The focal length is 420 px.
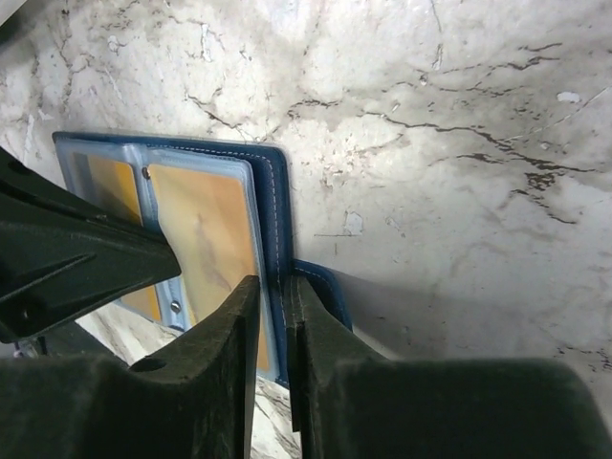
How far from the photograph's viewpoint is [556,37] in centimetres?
8.3

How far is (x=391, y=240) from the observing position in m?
0.123

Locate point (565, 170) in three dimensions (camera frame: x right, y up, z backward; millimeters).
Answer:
(55, 13, -90)

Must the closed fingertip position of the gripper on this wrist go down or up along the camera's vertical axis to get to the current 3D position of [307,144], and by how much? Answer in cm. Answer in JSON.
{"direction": "up", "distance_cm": 4.6}

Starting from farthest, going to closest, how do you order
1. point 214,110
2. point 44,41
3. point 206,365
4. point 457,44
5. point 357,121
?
point 44,41 > point 214,110 > point 357,121 > point 457,44 > point 206,365

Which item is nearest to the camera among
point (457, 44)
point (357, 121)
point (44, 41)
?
point (457, 44)

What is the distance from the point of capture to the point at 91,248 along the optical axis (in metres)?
0.171

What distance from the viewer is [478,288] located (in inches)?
4.38

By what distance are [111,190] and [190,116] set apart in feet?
0.230

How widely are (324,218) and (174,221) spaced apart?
0.240ft

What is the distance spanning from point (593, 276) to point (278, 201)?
3.48 inches

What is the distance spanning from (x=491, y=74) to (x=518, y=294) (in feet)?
0.176

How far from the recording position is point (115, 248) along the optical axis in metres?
0.173

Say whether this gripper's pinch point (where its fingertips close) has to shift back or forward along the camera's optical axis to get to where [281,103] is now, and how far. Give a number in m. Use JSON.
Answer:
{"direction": "back", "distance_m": 0.020}

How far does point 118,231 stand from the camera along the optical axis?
0.178 m

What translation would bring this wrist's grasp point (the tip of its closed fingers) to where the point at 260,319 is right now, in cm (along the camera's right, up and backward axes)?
(-0.6, -1.6, -1.1)

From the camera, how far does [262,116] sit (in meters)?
0.136

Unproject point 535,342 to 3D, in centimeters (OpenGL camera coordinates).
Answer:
(5.9, -2.9, -10.7)

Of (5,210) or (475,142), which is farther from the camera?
(5,210)

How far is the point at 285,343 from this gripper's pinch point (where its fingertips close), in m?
0.029

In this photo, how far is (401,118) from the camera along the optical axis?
0.353 feet

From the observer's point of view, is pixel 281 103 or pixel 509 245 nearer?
pixel 509 245

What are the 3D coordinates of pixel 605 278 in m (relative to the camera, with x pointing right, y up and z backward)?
(0.066, -0.011, -0.092)

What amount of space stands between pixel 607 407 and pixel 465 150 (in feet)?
0.235

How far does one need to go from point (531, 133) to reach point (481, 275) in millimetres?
38

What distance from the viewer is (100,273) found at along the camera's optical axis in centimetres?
17.9
